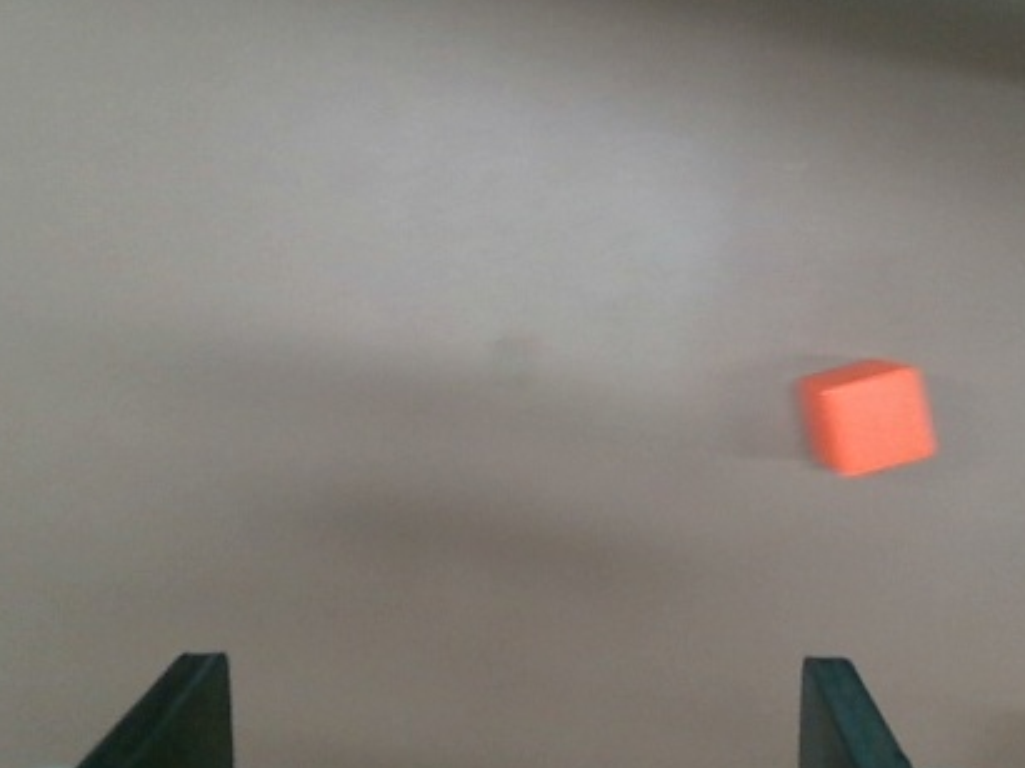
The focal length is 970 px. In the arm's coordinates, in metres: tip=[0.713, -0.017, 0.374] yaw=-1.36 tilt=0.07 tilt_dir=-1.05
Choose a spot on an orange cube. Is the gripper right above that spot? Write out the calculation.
Orange cube: pixel (868, 421)
Where the gripper would land: (515, 380)
Error right in the image ≈ 0.187 m
Error up in the image ≈ -0.022 m
Image right, in the arm's axes = (cos(yaw), sin(yaw)) = (cos(-1.36), sin(-1.36)) = (0.209, -0.978)
Image up, in the arm's axes = (-sin(yaw), cos(yaw)) = (0.978, 0.209)
Move = error right × image right + error up × image up = 0.187 × (0.209, -0.978) + (-0.022) × (0.978, 0.209) = (0.018, -0.187) m
Goal = tip + move = (0.713, -0.017) + (0.018, -0.187) = (0.731, -0.204) m
Distance to move = √(0.018² + (-0.187)²) = 0.188 m
Lined up (within 0.02 m)? 0.188 ≥ 0.02, so no
